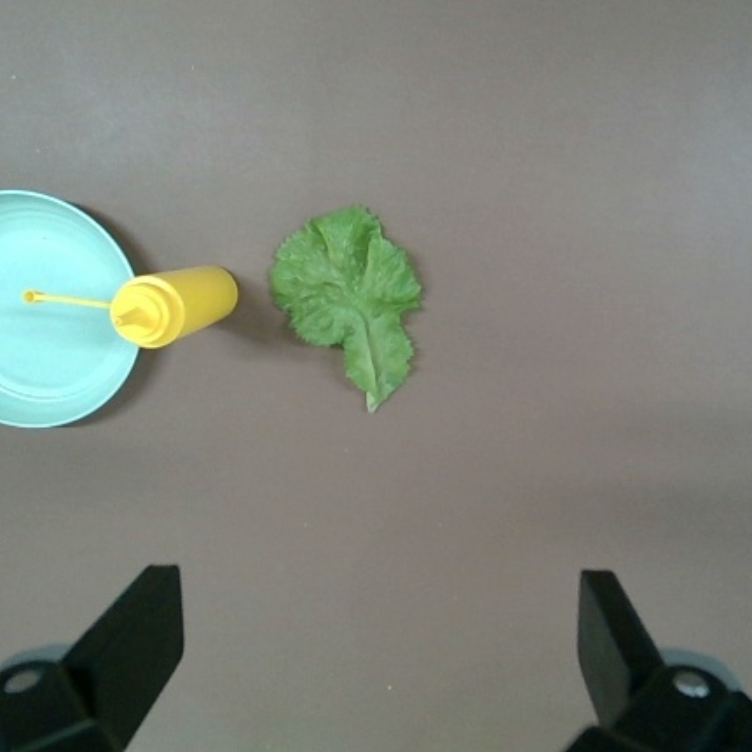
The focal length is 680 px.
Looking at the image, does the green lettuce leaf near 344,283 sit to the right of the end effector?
No
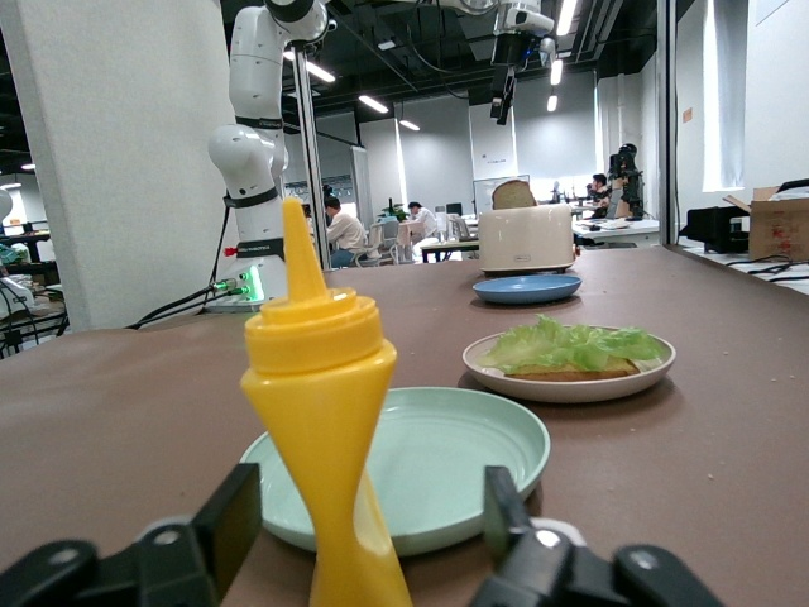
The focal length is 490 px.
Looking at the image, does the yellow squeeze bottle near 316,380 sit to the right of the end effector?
No
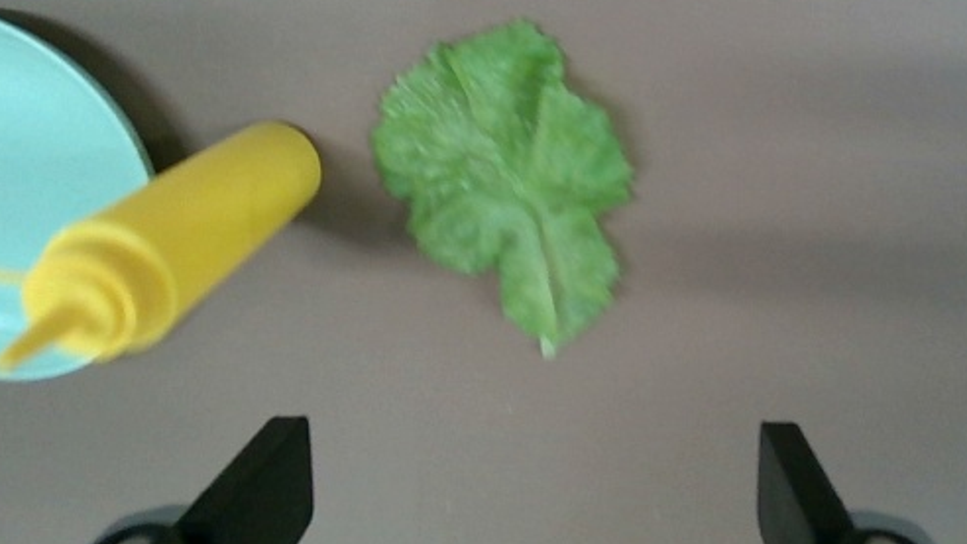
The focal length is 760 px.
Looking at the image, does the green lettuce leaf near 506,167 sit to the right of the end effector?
No
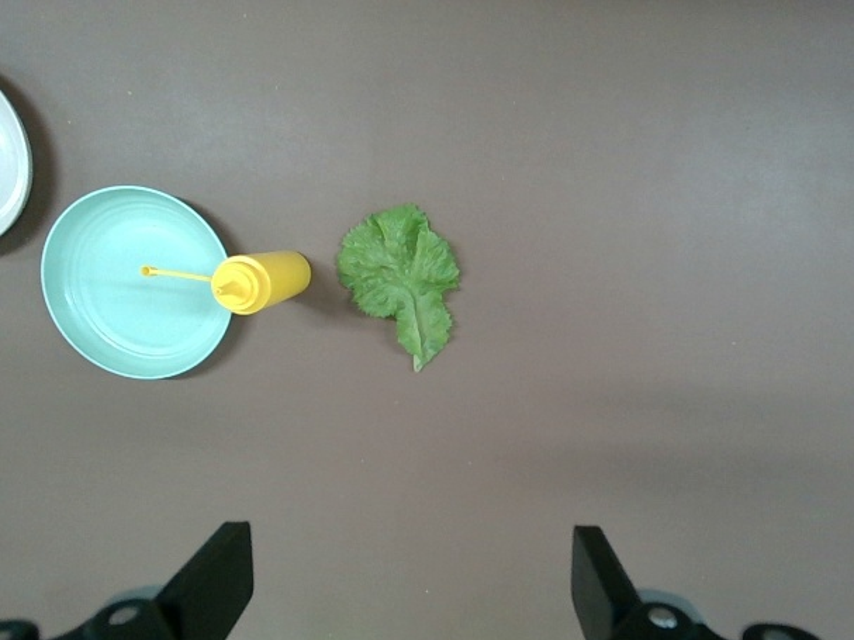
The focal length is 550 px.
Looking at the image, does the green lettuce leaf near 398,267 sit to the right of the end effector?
No
